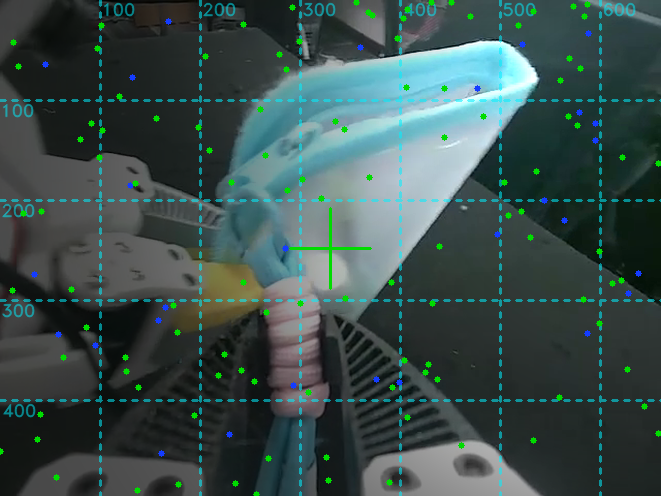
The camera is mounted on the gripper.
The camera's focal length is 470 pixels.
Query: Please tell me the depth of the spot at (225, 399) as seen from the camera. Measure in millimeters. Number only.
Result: 92
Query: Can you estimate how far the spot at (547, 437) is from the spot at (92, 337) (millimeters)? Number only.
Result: 296
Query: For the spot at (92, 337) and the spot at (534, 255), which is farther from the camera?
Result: spot at (534, 255)
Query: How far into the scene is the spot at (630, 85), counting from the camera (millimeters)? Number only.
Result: 601
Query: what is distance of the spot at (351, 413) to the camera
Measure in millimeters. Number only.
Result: 90
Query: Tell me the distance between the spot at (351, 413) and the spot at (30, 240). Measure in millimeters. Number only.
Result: 87
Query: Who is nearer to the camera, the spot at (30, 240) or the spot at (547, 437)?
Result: spot at (30, 240)
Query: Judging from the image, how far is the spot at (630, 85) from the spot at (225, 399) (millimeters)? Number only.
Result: 694
